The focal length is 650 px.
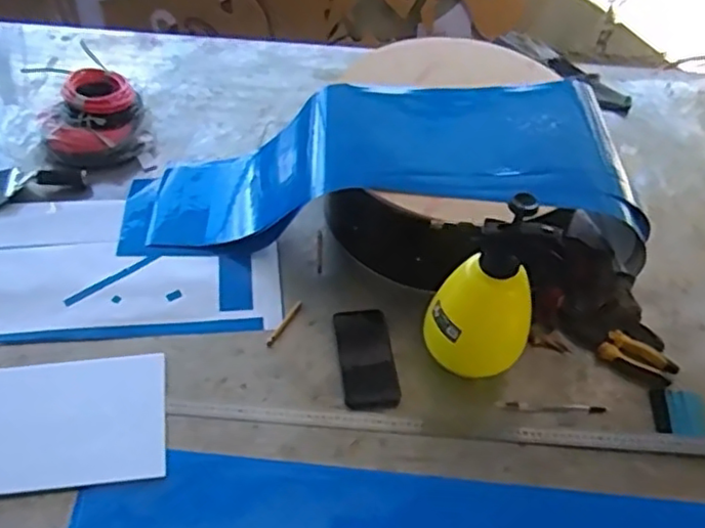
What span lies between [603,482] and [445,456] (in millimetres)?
199

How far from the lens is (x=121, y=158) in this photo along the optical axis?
3.968ft

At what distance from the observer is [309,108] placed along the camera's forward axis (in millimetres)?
1111

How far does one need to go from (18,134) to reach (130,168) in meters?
0.208

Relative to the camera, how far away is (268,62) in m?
1.447

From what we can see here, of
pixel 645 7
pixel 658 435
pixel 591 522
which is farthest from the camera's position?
pixel 645 7

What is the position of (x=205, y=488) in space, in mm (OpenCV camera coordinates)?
(-202, 307, 845)

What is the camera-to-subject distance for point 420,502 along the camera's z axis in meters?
0.858

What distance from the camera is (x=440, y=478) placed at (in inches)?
33.99

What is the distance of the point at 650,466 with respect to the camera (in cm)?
87.3

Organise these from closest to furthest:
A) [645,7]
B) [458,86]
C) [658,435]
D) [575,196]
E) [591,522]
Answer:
[591,522] < [658,435] < [575,196] < [458,86] < [645,7]

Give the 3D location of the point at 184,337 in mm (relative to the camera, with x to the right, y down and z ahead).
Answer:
(-260, 113, 968)

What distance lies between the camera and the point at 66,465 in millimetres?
1082

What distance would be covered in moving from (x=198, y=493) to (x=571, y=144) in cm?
76.4

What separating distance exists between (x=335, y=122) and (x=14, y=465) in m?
0.806

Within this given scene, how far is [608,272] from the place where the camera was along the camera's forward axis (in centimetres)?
107.7

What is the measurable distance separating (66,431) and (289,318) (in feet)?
1.489

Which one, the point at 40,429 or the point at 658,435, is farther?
the point at 40,429

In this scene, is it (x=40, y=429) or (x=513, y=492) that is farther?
(x=40, y=429)

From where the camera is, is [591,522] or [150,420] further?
[150,420]

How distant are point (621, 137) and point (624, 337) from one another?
495mm

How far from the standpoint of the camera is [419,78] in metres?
1.113

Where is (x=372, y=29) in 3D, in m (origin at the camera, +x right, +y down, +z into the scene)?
(0.049, -0.733, 2.143)
